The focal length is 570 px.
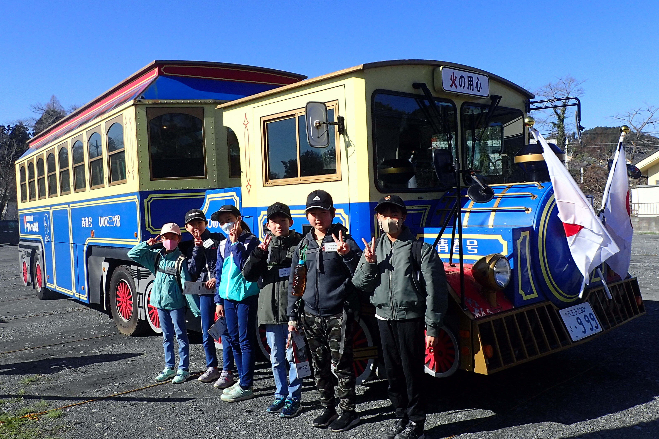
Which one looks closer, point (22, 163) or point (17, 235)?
point (22, 163)

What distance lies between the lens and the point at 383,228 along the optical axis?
4.15 metres

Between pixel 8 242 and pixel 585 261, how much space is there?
44.4 meters

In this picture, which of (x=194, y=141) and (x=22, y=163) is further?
(x=22, y=163)

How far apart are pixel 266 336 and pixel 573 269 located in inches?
107

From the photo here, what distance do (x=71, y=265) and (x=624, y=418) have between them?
8521 millimetres

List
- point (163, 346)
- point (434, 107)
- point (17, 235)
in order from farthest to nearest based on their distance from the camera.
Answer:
point (17, 235) → point (163, 346) → point (434, 107)

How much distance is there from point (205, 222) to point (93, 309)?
624 cm

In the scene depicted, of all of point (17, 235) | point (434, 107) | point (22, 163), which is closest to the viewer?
point (434, 107)

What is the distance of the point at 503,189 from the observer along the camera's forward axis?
5.19 m

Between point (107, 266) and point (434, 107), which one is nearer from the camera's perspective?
point (434, 107)

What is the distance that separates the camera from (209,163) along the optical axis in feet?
23.5

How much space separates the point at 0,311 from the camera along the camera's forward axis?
1090 cm

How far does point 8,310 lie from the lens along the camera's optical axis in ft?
35.8

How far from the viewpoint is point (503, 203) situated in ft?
16.3

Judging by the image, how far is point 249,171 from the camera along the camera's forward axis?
235 inches

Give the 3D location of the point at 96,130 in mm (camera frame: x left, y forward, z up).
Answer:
(3376, 8184, 1289)

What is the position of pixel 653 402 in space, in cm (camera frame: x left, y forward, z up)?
(-261, 467, -147)

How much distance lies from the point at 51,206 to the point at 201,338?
4981mm

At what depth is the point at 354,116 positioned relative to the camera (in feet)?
15.7

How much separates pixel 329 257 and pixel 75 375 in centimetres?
370

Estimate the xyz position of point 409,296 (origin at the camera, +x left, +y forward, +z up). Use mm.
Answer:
(-551, 3939, -525)

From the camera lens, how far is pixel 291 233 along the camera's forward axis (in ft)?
15.5
